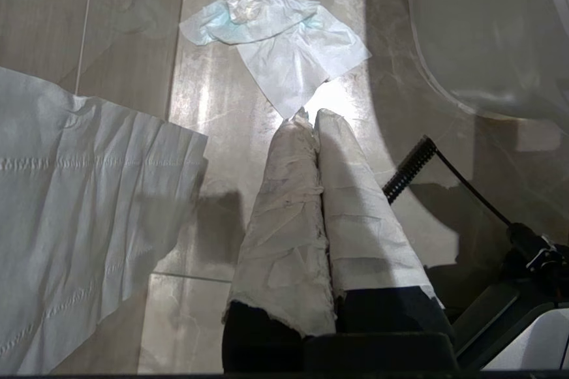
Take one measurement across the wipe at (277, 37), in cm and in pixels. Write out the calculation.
Real span ≈ 13.6 cm
Endpoints: (249, 71), (308, 0)
Apparent span = √((308 − 249)² + (71 − 0)²) = 92 px
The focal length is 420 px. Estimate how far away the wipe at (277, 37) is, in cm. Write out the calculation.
Depth = focal length × real span ÷ apparent span = 420 × 13.6 ÷ 92 = 62.1 cm
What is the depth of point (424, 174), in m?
0.626
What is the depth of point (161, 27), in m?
0.559
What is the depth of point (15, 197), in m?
0.117
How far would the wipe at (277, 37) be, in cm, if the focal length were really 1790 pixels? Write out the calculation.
Depth = focal length × real span ÷ apparent span = 1790 × 13.6 ÷ 92 = 264.6 cm
